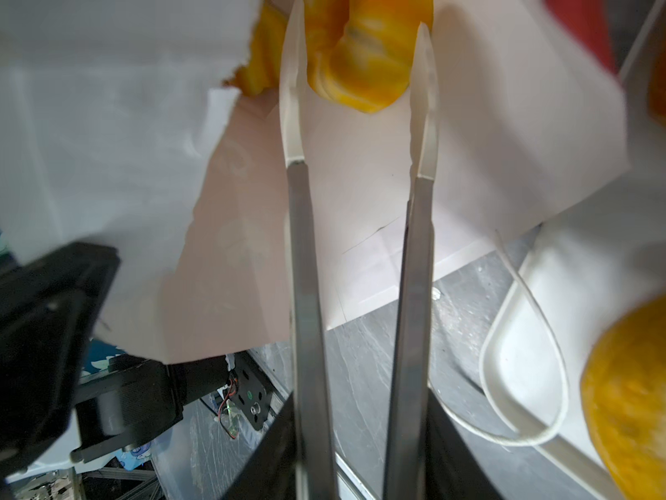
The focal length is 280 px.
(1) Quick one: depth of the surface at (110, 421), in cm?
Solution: 29.6 cm
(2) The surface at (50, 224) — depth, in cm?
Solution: 7.9 cm
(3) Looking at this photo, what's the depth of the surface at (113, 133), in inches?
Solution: 2.8 in
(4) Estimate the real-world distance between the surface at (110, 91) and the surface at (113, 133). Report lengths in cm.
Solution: 0.9 cm
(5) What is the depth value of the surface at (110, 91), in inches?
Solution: 2.6 in
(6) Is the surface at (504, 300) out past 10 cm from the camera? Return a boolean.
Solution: true
